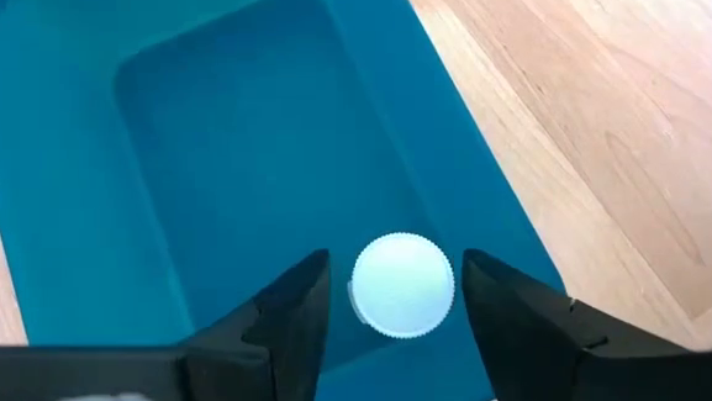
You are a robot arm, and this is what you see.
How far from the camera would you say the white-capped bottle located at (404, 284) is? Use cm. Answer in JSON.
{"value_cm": 10}
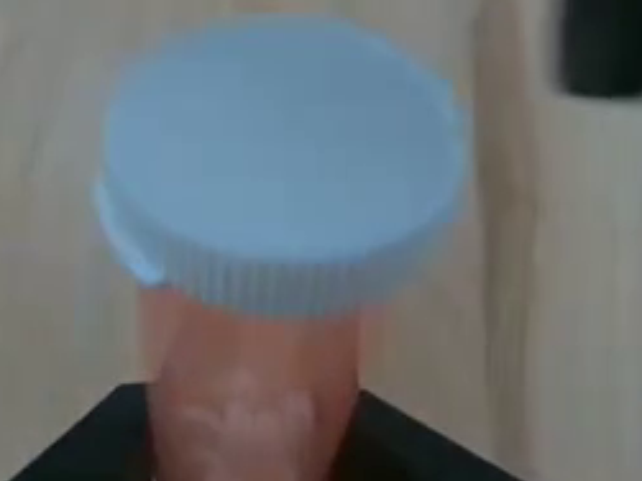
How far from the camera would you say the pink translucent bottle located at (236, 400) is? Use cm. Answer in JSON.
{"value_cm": 8}
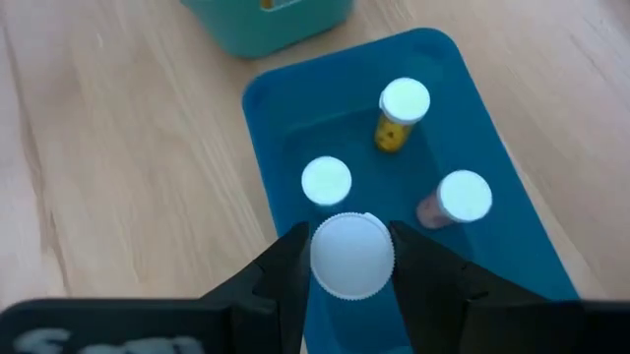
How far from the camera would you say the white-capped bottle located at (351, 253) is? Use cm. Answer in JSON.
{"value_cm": 10}
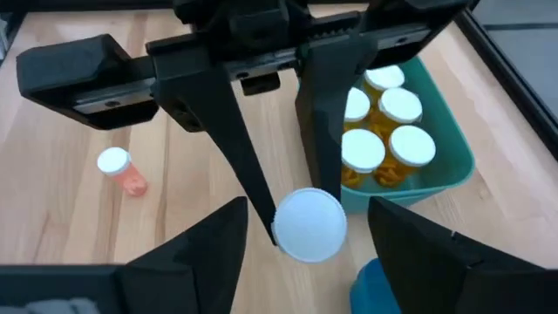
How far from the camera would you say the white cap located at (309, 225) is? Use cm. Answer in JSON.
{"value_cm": 10}
